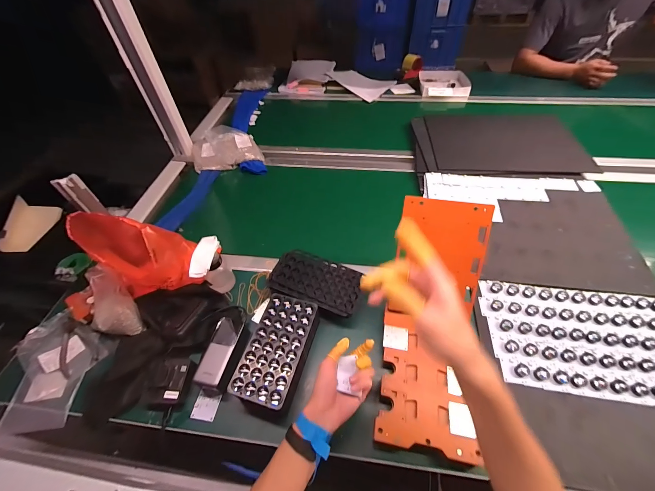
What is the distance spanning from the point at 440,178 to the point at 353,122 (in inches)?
25.25

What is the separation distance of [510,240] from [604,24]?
4.307 ft

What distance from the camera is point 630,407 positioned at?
1.607 feet

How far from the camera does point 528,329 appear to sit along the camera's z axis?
577 mm

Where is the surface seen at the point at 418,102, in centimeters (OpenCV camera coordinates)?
(41.3, -64.7, 128.5)

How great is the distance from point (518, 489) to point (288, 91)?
1463mm

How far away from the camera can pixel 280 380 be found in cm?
48.2

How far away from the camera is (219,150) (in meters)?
0.984

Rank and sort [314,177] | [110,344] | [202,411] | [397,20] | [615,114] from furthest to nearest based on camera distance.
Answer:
[397,20]
[615,114]
[314,177]
[110,344]
[202,411]

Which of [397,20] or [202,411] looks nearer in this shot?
[202,411]

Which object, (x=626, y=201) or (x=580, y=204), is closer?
(x=580, y=204)

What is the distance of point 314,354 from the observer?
1.915ft

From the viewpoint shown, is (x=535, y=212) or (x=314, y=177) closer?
(x=535, y=212)

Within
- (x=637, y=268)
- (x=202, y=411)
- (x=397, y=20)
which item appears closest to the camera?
(x=202, y=411)

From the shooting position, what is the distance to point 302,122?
4.234 feet

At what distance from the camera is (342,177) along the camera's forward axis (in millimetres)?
1027

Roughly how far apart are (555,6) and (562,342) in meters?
1.459

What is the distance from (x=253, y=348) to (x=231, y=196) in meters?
0.717

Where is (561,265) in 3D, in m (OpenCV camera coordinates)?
(0.560, 0.048, 0.680)

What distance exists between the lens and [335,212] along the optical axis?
3.493 feet

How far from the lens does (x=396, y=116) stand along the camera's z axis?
4.336 ft

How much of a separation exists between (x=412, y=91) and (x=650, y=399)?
1.257 meters

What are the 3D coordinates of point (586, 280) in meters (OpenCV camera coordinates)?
(0.582, 0.078, 0.639)
